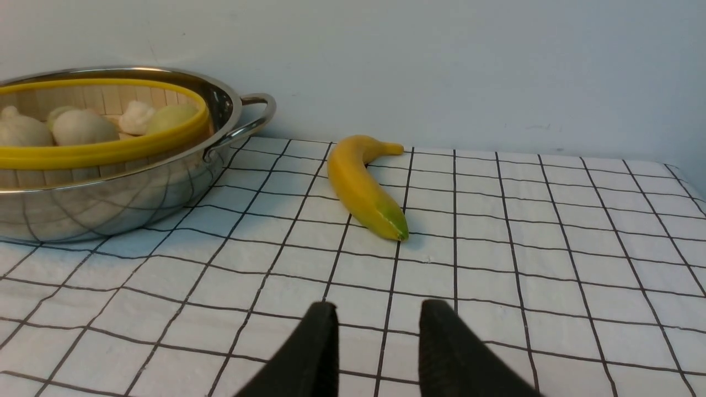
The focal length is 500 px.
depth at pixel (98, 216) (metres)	0.390
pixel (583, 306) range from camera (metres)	0.360
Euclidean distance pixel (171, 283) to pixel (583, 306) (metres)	0.301
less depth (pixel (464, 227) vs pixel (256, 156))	pixel (464, 227)
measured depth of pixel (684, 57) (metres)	0.496
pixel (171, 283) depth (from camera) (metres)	0.372
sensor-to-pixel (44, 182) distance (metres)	0.360
